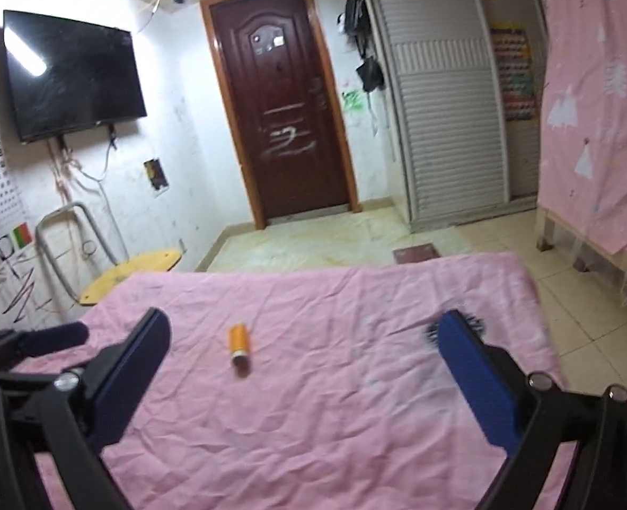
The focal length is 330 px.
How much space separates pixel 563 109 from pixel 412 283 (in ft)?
4.91

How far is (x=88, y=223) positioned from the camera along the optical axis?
3.769ft

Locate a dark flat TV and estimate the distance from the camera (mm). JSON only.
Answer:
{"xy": [73, 74], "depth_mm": 952}

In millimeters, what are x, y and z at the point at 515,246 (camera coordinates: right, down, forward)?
(1195, -26, 1670)

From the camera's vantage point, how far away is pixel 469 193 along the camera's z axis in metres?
2.01

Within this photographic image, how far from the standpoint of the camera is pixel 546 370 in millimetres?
191

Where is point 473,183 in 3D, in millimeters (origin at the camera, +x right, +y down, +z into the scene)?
(1077, -462, 1974)

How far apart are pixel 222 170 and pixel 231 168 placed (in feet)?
0.28

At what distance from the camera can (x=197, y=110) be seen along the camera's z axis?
236.2cm

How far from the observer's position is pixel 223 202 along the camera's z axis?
2733 mm

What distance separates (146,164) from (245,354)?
1.78 m

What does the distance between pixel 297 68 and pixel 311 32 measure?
32.8cm

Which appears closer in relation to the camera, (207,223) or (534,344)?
(534,344)

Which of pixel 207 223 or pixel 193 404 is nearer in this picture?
pixel 193 404

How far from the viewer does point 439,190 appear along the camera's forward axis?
2013 millimetres

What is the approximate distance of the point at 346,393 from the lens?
0.23m

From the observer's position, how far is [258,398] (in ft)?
0.80

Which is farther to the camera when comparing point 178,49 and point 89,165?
point 178,49
